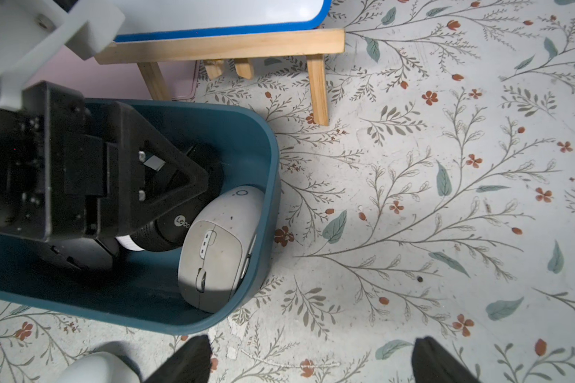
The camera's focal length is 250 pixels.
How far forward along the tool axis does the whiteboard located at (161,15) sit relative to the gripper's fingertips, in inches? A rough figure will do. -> The whiteboard located at (161,15): 7 in.
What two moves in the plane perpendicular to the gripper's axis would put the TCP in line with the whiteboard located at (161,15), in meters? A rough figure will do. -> Go 0.13 m left and 0.13 m up.
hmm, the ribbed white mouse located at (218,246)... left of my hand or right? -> From what I can see, left.
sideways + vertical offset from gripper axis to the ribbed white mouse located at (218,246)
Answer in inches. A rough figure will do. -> Go 3 in left and 1 in down.
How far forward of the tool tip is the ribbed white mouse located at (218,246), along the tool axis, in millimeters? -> Estimated 98 mm.
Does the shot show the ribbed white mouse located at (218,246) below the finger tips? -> No.
